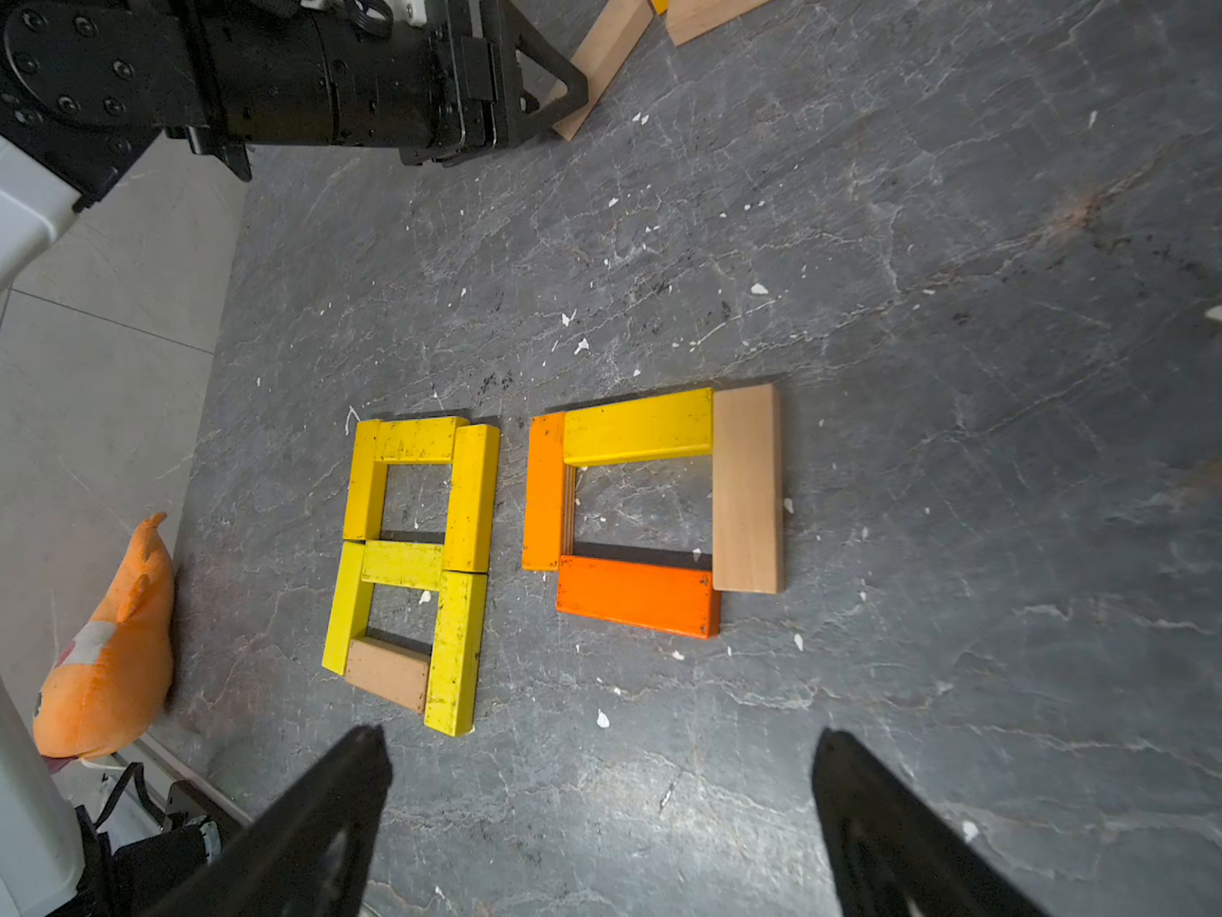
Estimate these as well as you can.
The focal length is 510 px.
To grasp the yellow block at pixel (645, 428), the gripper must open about 3 centimetres.
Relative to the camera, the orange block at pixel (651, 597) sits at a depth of 26 centimetres.
